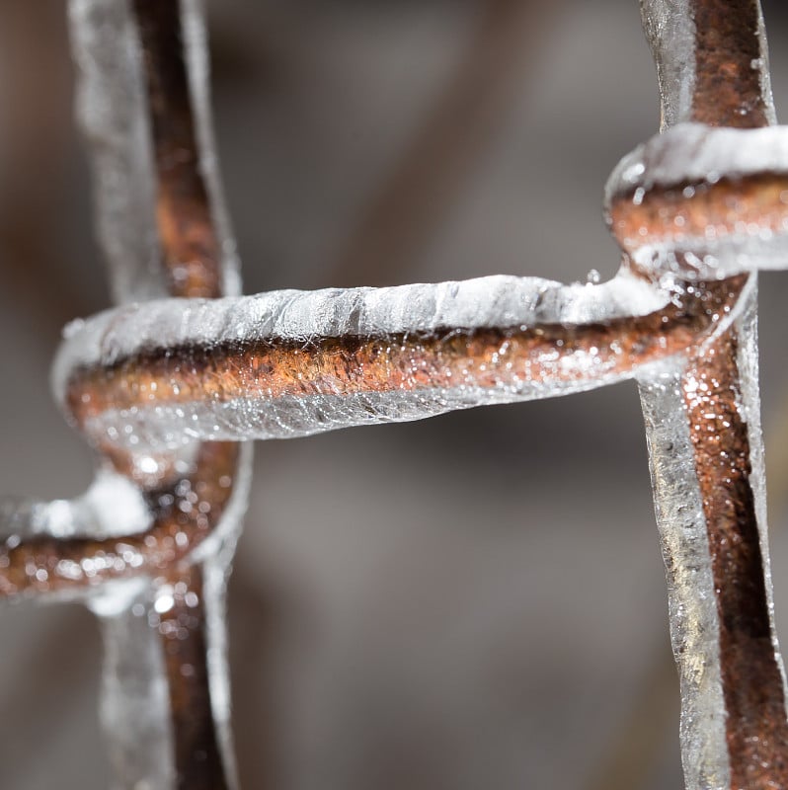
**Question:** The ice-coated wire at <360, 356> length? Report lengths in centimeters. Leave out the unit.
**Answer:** 5.0

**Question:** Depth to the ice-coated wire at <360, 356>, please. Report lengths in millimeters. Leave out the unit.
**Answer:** 117

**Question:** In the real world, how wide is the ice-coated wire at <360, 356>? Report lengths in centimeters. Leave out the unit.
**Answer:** 1.0

